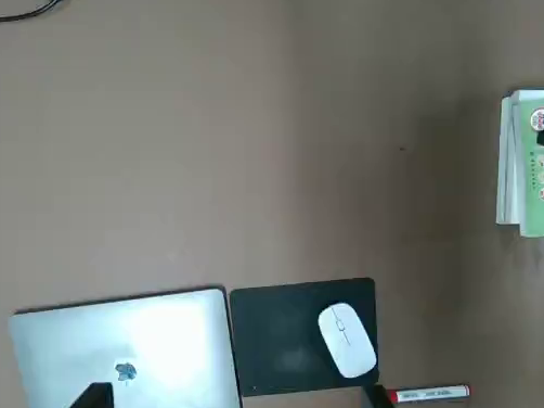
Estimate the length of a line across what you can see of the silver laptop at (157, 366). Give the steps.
True span ≈ 30.3 cm
Edge pixels: (24, 383), (232, 357)
Span in pixels = √((232 − 24)² + (383 − 357)²) = 210 px
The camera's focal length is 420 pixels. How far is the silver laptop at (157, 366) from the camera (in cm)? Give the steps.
Depth = focal length × true span / span in pixels = 420 × 30.3 / 210 = 60.6 cm
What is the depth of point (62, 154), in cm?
56.5
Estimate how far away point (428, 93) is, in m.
0.568
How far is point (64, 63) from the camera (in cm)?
54.8
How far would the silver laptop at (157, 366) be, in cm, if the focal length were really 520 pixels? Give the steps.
Depth = focal length × true span / span in pixels = 520 × 30.3 / 210 = 75.0 cm
